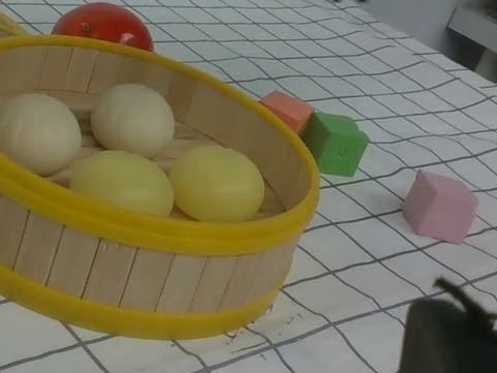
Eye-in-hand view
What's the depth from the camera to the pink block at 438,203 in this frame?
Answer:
63.1cm
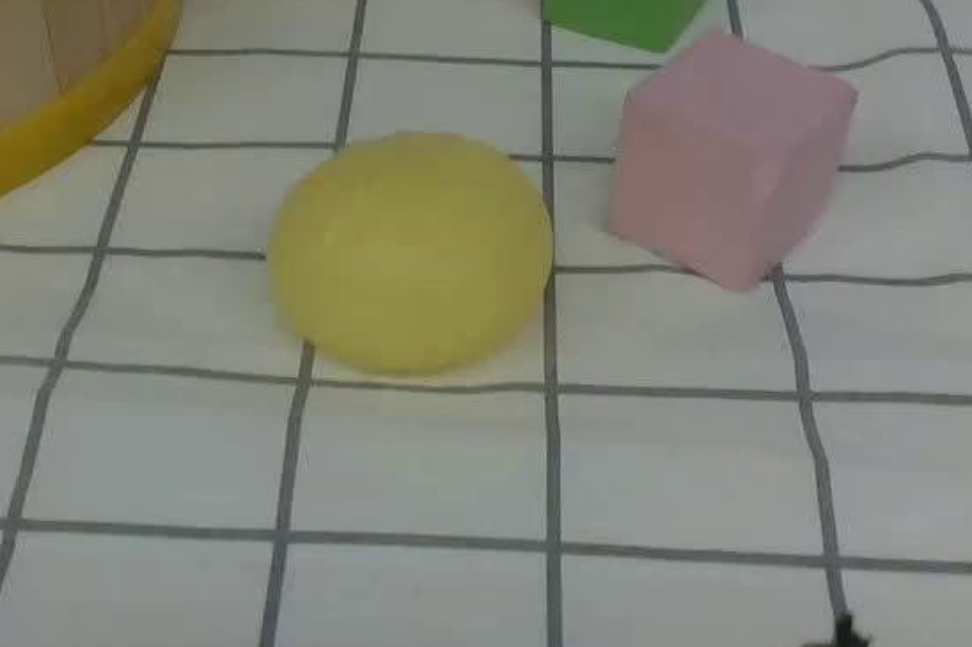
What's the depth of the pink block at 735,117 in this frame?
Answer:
31.7cm
